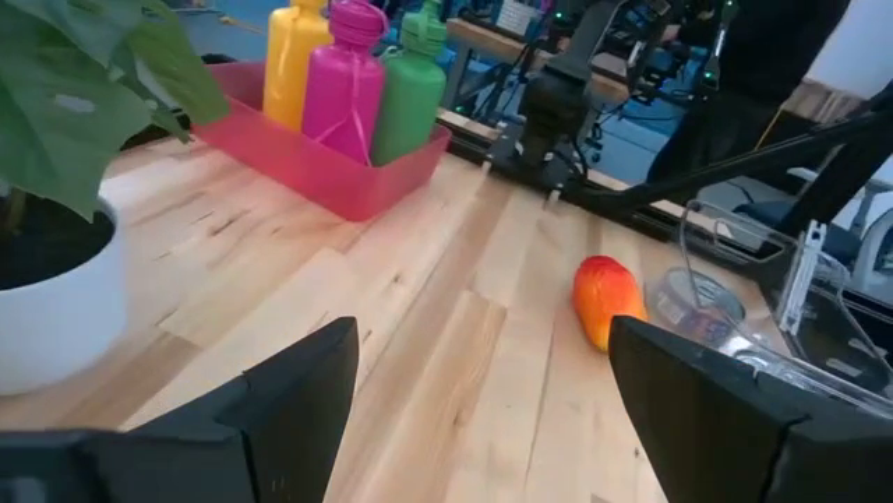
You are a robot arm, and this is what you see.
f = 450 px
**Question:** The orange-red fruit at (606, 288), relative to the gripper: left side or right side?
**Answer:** right

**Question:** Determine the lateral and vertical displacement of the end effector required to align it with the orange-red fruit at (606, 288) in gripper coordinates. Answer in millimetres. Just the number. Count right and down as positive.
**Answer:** 131, 112

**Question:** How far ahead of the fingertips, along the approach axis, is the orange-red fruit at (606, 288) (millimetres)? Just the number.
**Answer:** 278

